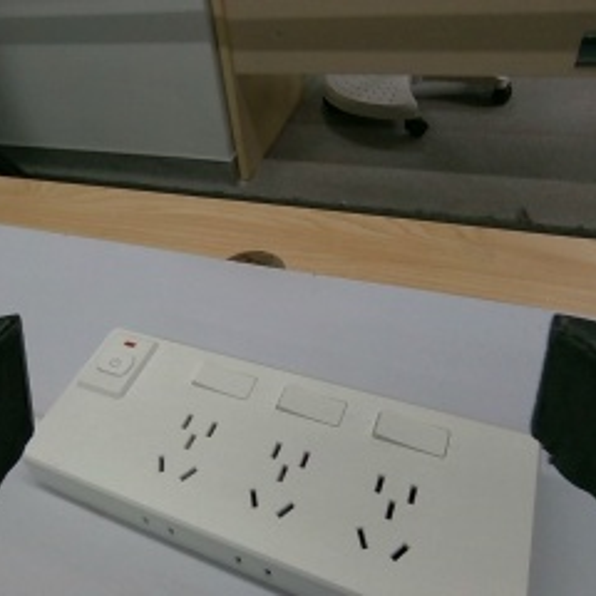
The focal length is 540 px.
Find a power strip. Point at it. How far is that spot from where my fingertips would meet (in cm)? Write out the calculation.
Where the fingertips would meet: at (275, 329), depth ~ 11.2 cm
Power strip: at (341, 490), depth ~ 21.2 cm
Ahead = object depth - fingertip depth = 21.2 - 11.2 = 10.0 cm
Right of the fingertips ~ 3.4 cm
Down from the fingertips ~ 6.9 cm
Distance = sqrt(ahead**2 + right**2 + down**2) = sqrt(10.0**2 + 3.4**2 + 6.9**2) = 12.6 cm
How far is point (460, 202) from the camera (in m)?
1.426
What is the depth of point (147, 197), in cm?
48.4
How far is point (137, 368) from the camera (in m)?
0.273
